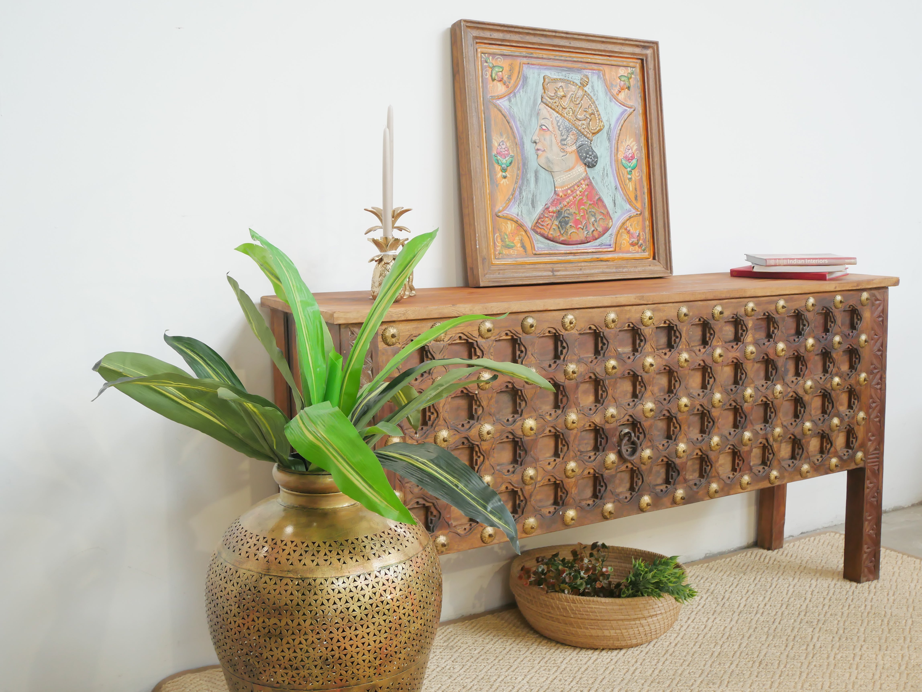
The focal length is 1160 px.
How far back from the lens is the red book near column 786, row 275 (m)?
Its depth is about 2.363 m.
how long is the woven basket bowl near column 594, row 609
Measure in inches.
Roughly 12.2 in.
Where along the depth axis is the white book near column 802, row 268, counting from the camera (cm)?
About 234.6 cm from the camera.
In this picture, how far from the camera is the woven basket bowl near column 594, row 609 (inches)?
Depth: 85.4 in.
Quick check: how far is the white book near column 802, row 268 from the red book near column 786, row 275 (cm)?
approx 3.4 cm
